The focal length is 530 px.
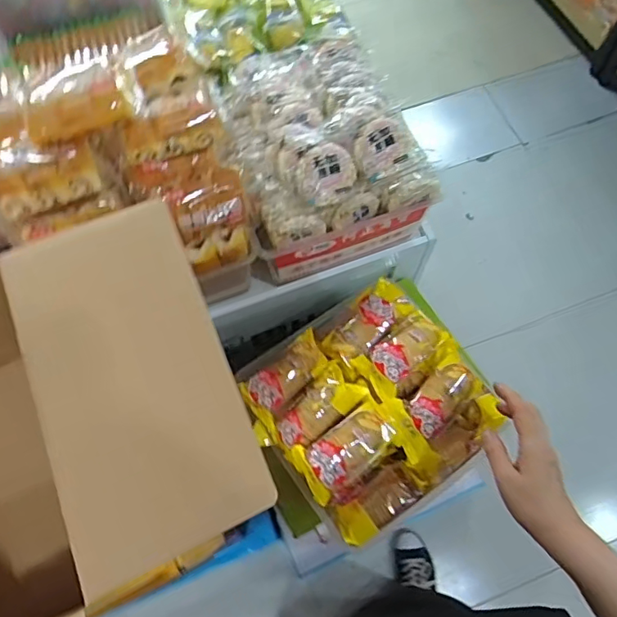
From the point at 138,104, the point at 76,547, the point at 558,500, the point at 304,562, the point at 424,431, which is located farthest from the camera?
the point at 304,562

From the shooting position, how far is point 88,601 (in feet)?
1.014

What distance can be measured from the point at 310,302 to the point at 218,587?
78.3cm

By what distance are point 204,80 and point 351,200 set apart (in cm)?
24.9

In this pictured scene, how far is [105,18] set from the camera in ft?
3.183

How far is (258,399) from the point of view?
71.1 cm

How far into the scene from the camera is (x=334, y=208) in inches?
29.16

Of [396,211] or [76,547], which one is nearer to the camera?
[76,547]

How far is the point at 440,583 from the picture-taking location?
1.368 metres

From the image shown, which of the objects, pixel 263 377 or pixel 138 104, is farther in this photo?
pixel 263 377

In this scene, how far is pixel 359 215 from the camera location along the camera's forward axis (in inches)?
30.30

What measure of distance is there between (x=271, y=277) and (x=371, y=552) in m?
0.811

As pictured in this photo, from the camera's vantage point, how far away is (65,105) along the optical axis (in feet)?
1.974

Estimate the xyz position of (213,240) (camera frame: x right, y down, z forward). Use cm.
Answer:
(-12.7, -9.1, 70.6)

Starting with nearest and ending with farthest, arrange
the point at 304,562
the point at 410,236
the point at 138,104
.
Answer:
the point at 138,104
the point at 410,236
the point at 304,562

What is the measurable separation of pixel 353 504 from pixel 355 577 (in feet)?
2.448

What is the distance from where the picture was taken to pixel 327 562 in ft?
4.116

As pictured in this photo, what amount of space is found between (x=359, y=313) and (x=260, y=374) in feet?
0.535

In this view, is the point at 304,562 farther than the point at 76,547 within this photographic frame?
Yes

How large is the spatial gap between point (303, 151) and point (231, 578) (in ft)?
3.603

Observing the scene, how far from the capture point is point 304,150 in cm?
68.5

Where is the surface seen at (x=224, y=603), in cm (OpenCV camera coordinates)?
(-20.5, 72.0, 129.9)

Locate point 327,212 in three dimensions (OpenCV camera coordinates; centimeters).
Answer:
(2.7, -13.5, 74.5)
